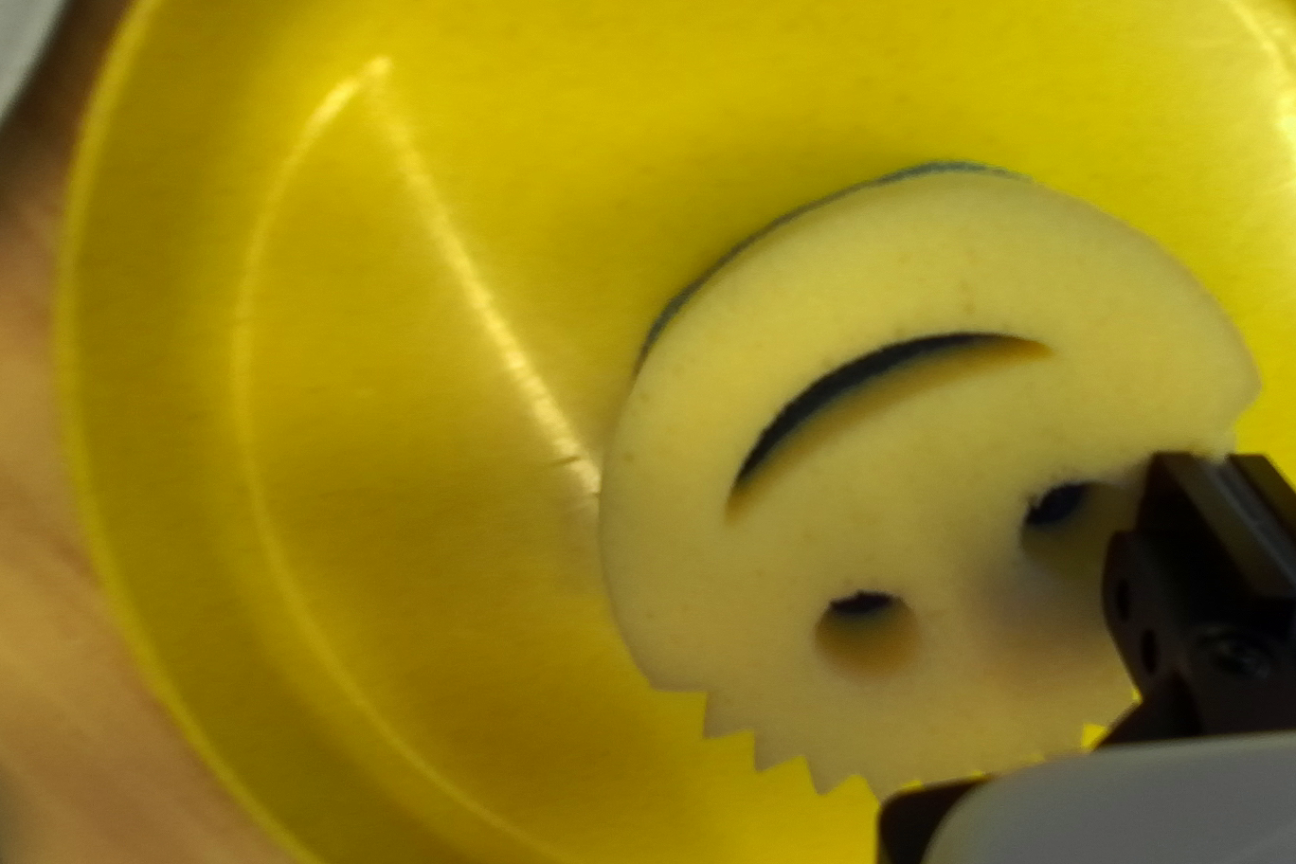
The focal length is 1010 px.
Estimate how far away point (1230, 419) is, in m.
0.146
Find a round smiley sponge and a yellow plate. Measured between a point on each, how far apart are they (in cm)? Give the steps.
Round smiley sponge: at (925, 374), depth ~ 14.4 cm
Yellow plate: at (413, 189), depth ~ 16.2 cm
Offset in the image plane ~ 8.6 cm
Depth offset = 16.2 - 14.4 = 1.8 cm
Straight-line distance = sqrt(offset in the image plane**2 + depth offset**2) = sqrt(8.6**2 + 1.8**2) = 8.8 cm
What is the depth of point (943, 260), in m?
0.134
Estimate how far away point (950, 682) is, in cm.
16.7
